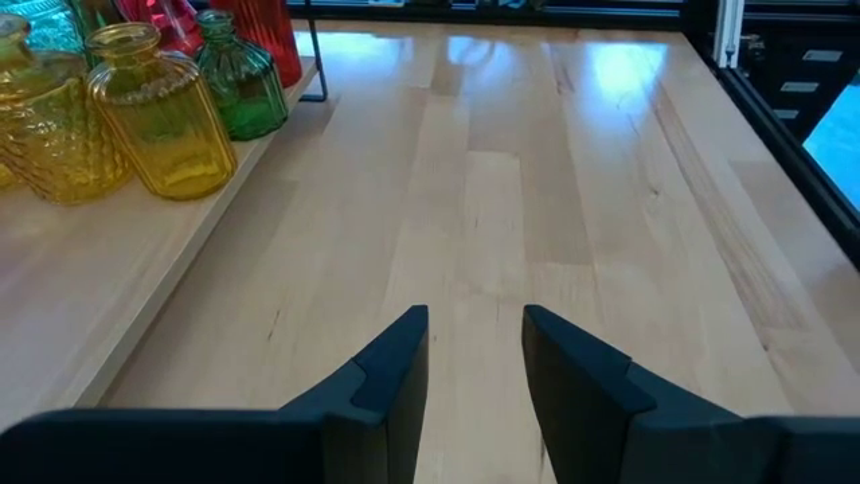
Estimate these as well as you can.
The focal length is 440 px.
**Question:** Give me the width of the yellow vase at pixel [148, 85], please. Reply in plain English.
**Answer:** Approximately 58 millimeters.

